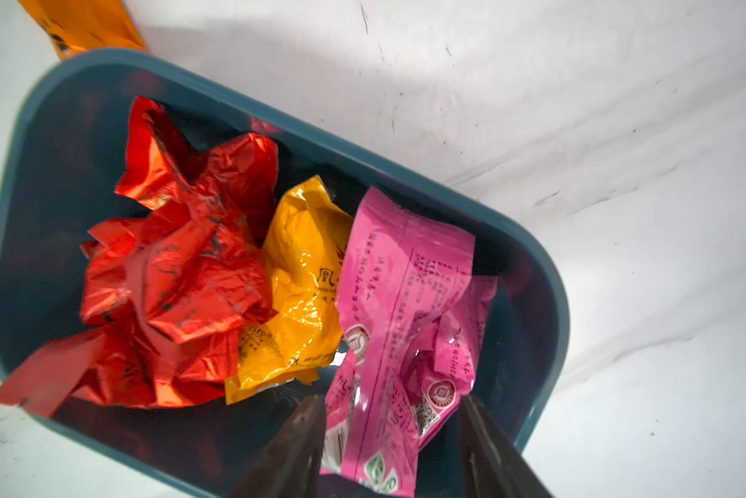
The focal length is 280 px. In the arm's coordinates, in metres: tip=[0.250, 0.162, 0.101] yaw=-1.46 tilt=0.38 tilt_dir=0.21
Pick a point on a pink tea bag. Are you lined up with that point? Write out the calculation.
Pink tea bag: at (406, 273)
Going straight down, the gripper lands at: (396, 395)
Offset right in the image ≈ 0.003 m
Offset up in the image ≈ 0.043 m
Image right, in the arm's axes = (cos(yaw), sin(yaw)) = (cos(-1.46), sin(-1.46)) = (0.111, -0.994)
Image up, in the arm's axes = (-sin(yaw), cos(yaw)) = (0.994, 0.111)
Move = offset right × image right + offset up × image up = 0.003 × (0.111, -0.994) + 0.043 × (0.994, 0.111) = (0.043, 0.002) m
Target = tip + move = (0.250, 0.162) + (0.043, 0.002) = (0.293, 0.164) m
Distance to move = √(0.043² + 0.002²) = 0.043 m
Lined up (within 0.02 m)? 0.043 ≥ 0.02, so no
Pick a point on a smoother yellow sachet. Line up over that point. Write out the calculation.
Smoother yellow sachet: at (283, 348)
Going straight down, the gripper lands at: (396, 395)
Offset right in the image ≈ -0.054 m
Offset up in the image ≈ 0.005 m
Image right, in the arm's axes = (cos(yaw), sin(yaw)) = (cos(-1.46), sin(-1.46)) = (0.111, -0.994)
Image up, in the arm's axes = (-sin(yaw), cos(yaw)) = (0.994, 0.111)
Move = offset right × image right + offset up × image up = -0.054 × (0.111, -0.994) + 0.005 × (0.994, 0.111) = (-0.001, 0.054) m
Target = tip + move = (0.250, 0.162) + (-0.001, 0.054) = (0.249, 0.216) m
Distance to move = √((-0.001)² + 0.054²) = 0.054 m
Lined up before moving (within 0.02 m)? 0.054 ≥ 0.02, so no
